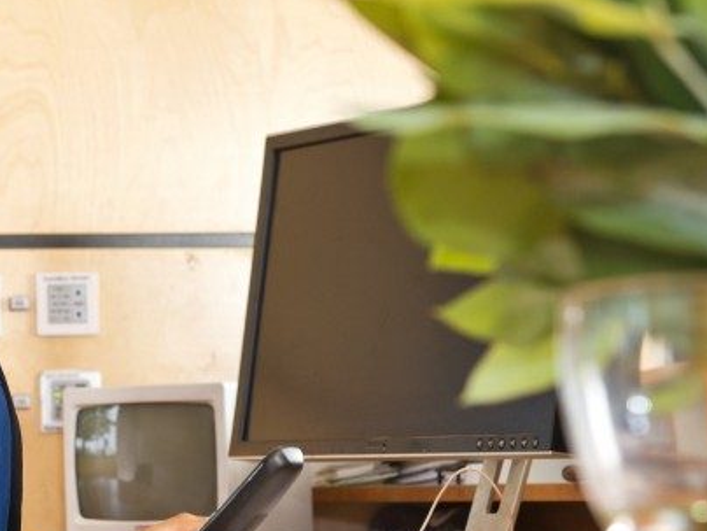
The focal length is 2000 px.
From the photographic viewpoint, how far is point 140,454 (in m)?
2.96

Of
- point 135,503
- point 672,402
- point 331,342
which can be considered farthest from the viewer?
point 135,503

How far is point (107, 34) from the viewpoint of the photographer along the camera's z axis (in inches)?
137

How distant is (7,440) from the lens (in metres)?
2.03

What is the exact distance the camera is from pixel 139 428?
2.96 m

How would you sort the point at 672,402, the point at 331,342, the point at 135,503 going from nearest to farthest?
the point at 672,402 < the point at 331,342 < the point at 135,503

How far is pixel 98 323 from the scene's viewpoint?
339 cm

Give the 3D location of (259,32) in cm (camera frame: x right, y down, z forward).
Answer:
(-16, -41, 351)

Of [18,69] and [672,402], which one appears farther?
[18,69]

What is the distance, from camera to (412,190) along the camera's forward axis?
0.64 meters

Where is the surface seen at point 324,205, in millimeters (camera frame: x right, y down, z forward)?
(-34, -69, 2325)

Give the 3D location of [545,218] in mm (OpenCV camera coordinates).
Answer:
(60, -15, 643)

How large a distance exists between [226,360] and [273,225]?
1.10 meters

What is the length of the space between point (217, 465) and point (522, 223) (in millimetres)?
2261

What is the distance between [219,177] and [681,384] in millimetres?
2929

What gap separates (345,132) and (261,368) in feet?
0.97

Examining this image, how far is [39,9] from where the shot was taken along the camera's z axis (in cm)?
346

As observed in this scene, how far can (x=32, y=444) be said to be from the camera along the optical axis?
3.31 metres

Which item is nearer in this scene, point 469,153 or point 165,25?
point 469,153

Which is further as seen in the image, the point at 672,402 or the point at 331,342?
the point at 331,342

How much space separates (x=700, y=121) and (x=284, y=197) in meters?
1.82

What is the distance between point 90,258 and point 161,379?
242mm

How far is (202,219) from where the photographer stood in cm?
346
